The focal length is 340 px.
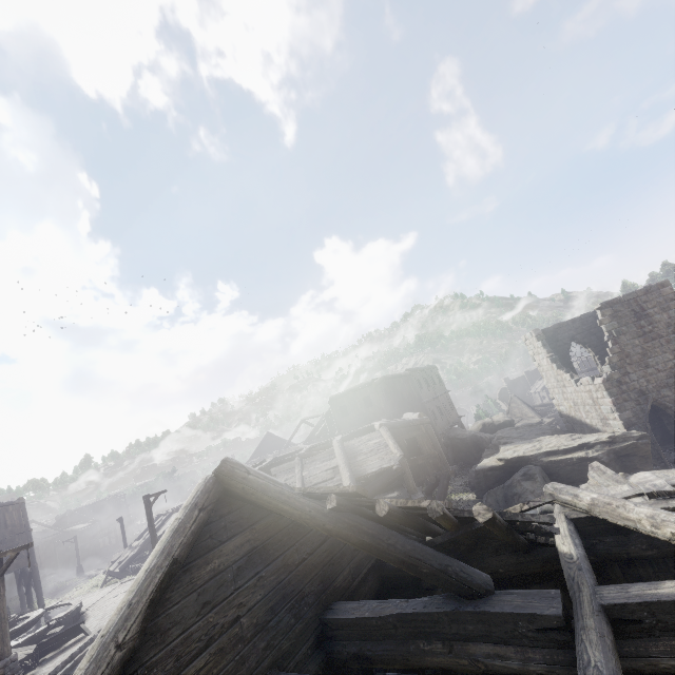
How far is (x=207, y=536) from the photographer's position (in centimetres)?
520

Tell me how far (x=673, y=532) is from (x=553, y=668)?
255 centimetres

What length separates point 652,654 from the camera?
404cm

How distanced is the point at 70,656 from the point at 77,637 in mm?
2479

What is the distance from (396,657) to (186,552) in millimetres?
3824

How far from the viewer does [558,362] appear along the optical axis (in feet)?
73.3

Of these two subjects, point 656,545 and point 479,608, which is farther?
point 656,545

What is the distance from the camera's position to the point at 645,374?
59.9 ft

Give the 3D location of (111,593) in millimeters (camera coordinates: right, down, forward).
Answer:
(-13836, 15642, 20641)

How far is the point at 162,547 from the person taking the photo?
4496 millimetres

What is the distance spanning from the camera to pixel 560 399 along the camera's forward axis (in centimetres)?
2300

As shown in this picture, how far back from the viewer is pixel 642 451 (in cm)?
1614

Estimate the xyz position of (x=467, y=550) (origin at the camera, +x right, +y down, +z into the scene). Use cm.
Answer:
(286, 466, 740)

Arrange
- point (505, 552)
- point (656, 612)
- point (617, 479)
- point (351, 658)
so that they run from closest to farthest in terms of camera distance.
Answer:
1. point (656, 612)
2. point (351, 658)
3. point (505, 552)
4. point (617, 479)

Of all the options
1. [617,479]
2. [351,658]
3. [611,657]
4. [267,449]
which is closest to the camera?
[611,657]

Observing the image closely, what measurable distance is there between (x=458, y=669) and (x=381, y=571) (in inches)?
137

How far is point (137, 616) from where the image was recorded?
3.91m

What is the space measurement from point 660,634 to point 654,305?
2105 centimetres

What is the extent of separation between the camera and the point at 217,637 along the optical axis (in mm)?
4730

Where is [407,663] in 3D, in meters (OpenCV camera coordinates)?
(1.11, 5.18, 5.36)

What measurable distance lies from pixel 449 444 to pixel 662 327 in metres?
16.0

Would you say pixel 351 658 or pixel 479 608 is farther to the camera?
pixel 351 658

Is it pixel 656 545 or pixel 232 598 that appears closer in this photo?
pixel 232 598
